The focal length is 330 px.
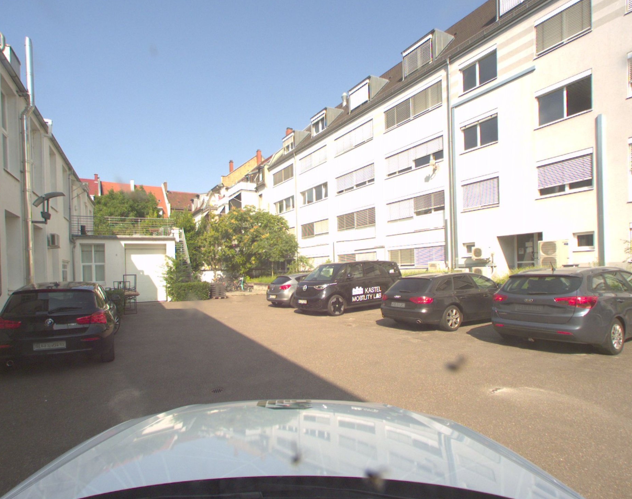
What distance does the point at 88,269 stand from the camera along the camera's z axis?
18.5 m

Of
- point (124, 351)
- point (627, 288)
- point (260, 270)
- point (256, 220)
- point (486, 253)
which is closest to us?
point (124, 351)

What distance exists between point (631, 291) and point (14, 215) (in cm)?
1561

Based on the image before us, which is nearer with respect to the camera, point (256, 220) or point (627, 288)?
point (627, 288)

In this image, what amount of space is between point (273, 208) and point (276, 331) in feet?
93.9

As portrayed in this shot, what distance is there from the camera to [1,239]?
27.3 ft

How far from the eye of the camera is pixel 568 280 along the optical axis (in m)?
6.14

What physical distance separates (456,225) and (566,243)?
5125 mm

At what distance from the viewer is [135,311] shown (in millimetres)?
13390

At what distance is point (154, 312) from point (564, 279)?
1304 centimetres

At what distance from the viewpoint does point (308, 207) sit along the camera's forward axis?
101 ft

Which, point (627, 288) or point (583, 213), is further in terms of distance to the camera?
point (583, 213)

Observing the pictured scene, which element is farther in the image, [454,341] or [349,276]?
[349,276]

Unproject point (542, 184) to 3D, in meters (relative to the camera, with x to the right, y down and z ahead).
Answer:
(9.79, -2.74, 16.04)

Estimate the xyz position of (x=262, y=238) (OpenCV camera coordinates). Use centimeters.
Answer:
(-469, -91, 2850)

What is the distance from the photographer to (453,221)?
19154 mm

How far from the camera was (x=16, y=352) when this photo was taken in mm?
4348

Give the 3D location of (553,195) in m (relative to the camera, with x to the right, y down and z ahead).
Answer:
(9.97, -2.21, 15.63)

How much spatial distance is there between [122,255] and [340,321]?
1509cm

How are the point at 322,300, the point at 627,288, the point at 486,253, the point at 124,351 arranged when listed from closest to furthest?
the point at 124,351, the point at 627,288, the point at 322,300, the point at 486,253

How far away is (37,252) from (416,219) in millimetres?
19558

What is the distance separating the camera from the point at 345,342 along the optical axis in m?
7.17

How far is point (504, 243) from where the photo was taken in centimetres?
1767
